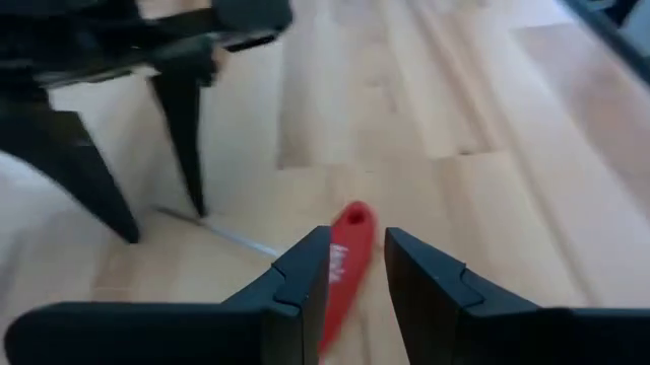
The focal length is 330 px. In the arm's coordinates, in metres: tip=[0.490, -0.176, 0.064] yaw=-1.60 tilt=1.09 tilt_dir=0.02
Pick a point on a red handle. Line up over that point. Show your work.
Red handle: pixel (345, 252)
Where the gripper would land: (361, 297)
Offset right in the picture ≈ -0.006 m
Offset up in the picture ≈ 0.016 m
Picture right, in the arm's axes = (cos(yaw), sin(yaw)) = (cos(-1.60), sin(-1.60)) = (-0.029, -1.000)
Picture up, in the arm's axes = (-sin(yaw), cos(yaw)) = (1.000, -0.029)
Move = offset right * picture right + offset up * picture up = -0.006 * (-0.029, -1.000) + 0.016 * (1.000, -0.029) = (0.016, 0.006) m
Target = tip + move = (0.490, -0.176) + (0.016, 0.006) = (0.506, -0.170) m
Length of the move = sqrt(0.016^2 + 0.006^2) = 0.017 m
Lined up before the move (within 0.02 m)? 0.017 < 0.02, so yes
